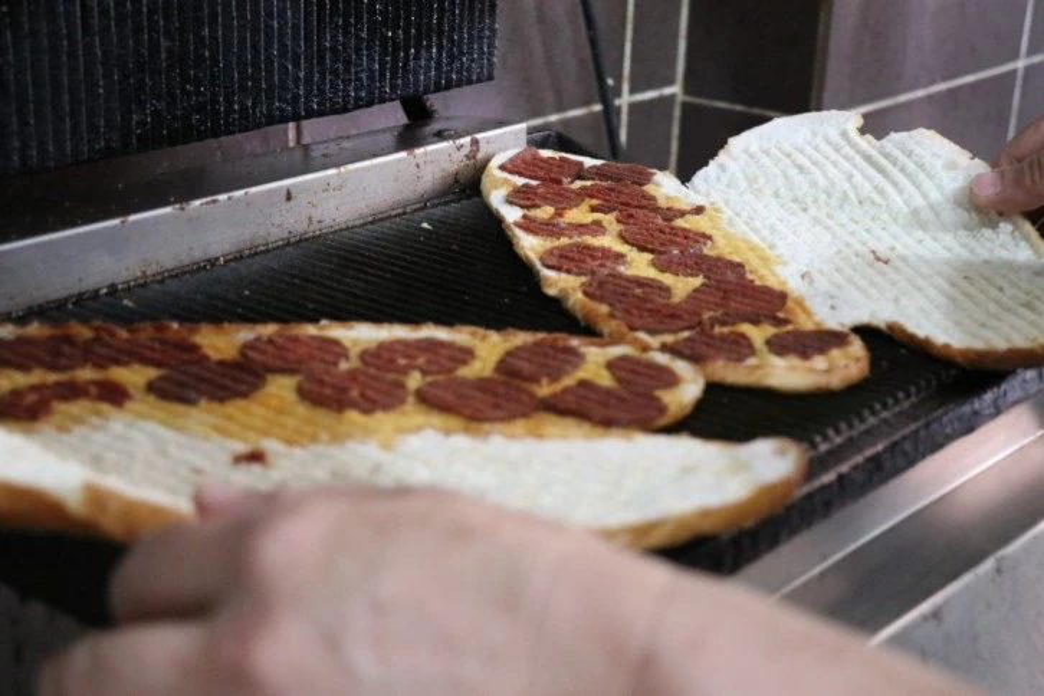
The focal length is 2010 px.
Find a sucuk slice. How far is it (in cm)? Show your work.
Pixel: (479, 397)
Endpoints: (417, 391), (538, 404)
Apparent span = √((538 - 417)² + (404 - 391)²) = 122 px
Real span ≈ 4.7 cm
Distance = focal length · real span / apparent span = 2010 · 4.7 / 122 = 77.4 cm
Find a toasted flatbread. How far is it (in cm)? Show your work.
Pixel: (663, 272)
Endpoints: (488, 168), (853, 381)
Apparent span = √((853 - 488)² + (381 - 168)²) = 423 px
Real span ≈ 19.6 cm
Distance = focal length · real span / apparent span = 2010 · 19.6 / 423 = 93.1 cm
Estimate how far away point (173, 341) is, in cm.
81.8
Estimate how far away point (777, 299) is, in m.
0.897
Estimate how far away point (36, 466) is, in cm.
69.0
